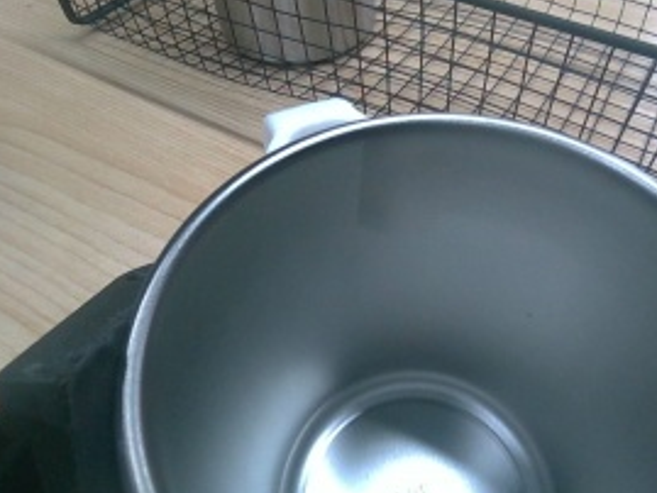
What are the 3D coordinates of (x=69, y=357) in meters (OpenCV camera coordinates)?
(-0.029, 0.013, 0.065)

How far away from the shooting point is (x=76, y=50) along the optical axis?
1.032ft

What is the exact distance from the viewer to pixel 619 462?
85 millimetres

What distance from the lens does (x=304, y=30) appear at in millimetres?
268

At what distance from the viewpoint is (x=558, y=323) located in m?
0.092

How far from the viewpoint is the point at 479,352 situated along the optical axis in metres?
0.105

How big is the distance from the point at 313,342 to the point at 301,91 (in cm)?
19.8

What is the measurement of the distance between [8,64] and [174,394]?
30.6 cm

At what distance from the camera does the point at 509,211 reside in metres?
0.088

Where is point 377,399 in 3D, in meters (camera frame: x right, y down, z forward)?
(0.011, 0.033, 0.115)

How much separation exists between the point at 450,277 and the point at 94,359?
60 mm

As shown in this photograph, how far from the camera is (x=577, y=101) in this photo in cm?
24.8

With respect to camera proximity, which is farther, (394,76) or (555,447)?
(394,76)

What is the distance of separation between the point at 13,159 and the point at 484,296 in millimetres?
240

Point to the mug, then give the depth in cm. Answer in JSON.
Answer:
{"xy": [472, 359], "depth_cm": 10.7}

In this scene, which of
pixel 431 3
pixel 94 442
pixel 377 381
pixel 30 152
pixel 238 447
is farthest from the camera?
pixel 431 3

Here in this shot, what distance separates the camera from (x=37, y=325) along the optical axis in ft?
0.657

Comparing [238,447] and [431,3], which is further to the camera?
[431,3]
